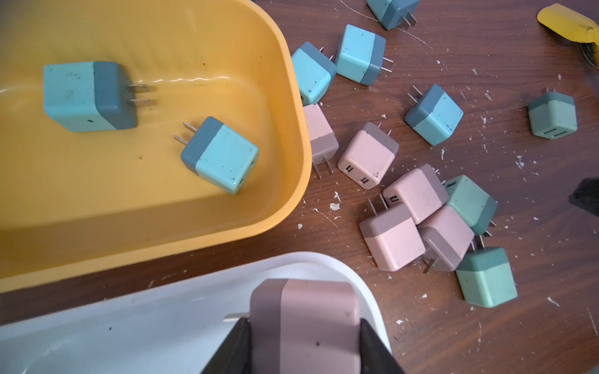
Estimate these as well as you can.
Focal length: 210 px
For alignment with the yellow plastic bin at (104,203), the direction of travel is left.
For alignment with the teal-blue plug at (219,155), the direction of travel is left.
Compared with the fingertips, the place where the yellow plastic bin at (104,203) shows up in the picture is higher.
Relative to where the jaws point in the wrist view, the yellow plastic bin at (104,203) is 16 millimeters up.
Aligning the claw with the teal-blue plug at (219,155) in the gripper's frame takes 60 millimeters left and 47 millimeters up.
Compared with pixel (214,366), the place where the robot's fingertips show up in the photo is higher.
